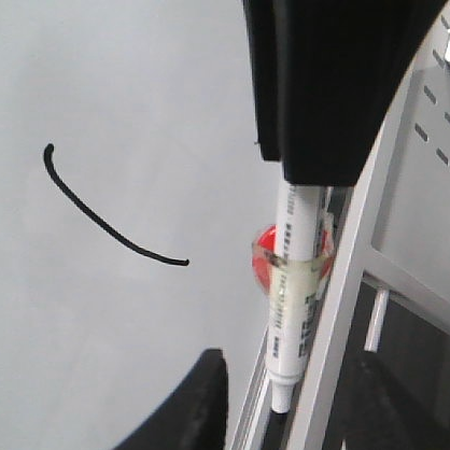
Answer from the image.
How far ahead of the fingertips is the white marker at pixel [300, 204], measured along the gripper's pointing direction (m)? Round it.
The white marker at pixel [300, 204] is 0.05 m ahead.
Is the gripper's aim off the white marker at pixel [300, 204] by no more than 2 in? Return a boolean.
True
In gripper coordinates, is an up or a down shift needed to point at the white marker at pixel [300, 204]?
To aim directly at the white marker at pixel [300, 204], the end effector must shift, in its own frame, up.
